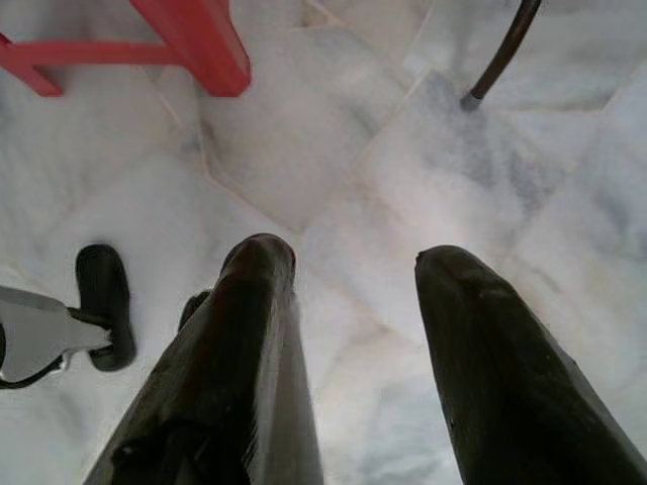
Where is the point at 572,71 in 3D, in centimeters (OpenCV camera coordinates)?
(39.9, -25.8, 63.6)

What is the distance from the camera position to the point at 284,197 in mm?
628

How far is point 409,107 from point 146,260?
0.470 meters

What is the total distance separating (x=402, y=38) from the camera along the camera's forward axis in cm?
62.9

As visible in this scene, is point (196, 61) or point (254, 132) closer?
point (196, 61)

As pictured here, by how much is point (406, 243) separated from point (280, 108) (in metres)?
0.285

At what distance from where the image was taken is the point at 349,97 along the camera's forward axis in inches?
24.73

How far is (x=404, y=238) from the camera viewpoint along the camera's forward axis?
2.081ft

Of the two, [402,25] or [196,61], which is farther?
[402,25]

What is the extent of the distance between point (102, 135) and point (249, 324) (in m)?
0.662

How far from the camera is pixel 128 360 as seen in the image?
61.7 cm

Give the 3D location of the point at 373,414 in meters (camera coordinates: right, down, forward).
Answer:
(0.085, 0.283, 0.638)

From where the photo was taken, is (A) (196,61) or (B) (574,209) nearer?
(A) (196,61)

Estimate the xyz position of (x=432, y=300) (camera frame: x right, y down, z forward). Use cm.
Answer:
(2.4, 1.4, 8.7)

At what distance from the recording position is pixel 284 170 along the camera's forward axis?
24.69 inches

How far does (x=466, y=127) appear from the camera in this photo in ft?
2.080

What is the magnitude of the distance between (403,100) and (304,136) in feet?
0.539

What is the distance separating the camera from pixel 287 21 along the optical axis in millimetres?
622

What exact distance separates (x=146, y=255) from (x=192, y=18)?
35.0cm

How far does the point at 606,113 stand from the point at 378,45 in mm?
377

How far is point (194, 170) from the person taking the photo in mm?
623
